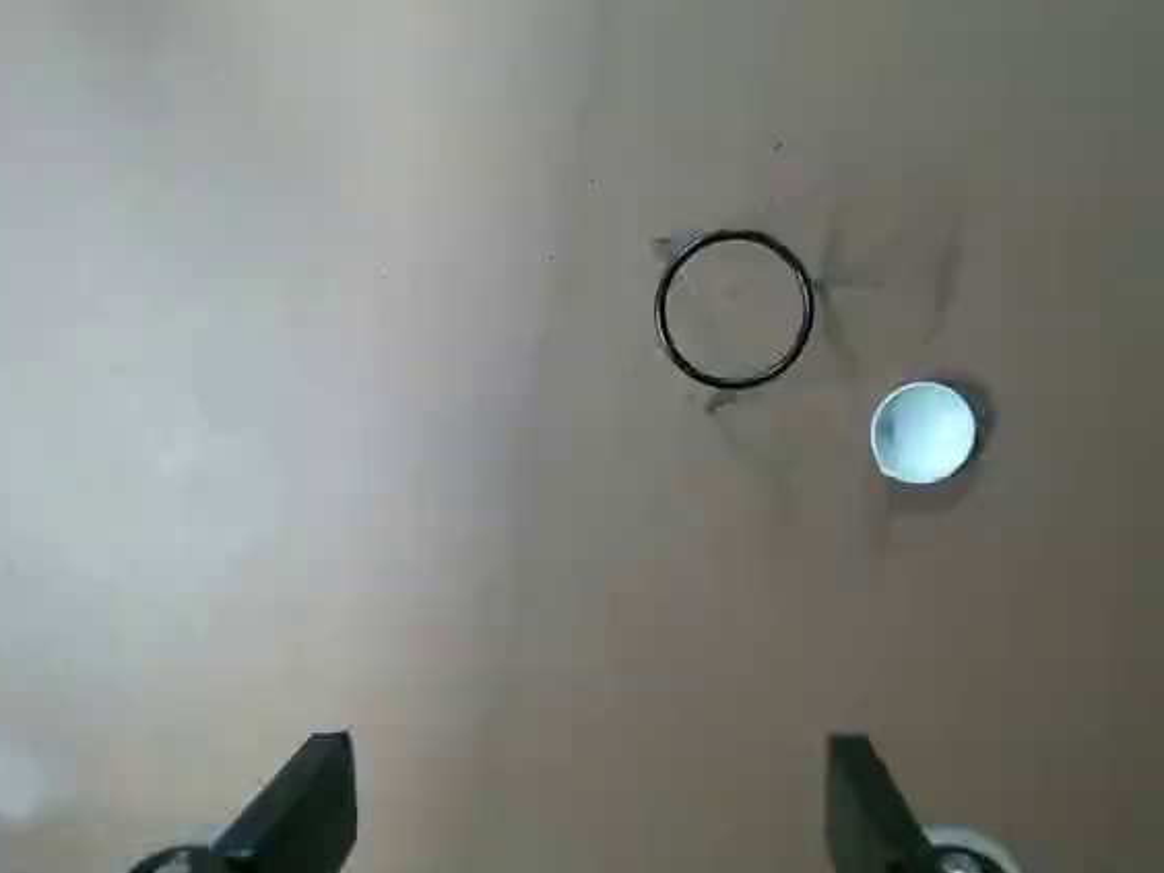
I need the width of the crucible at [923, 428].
0.067 m
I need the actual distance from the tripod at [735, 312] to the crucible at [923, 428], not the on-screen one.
0.147 m
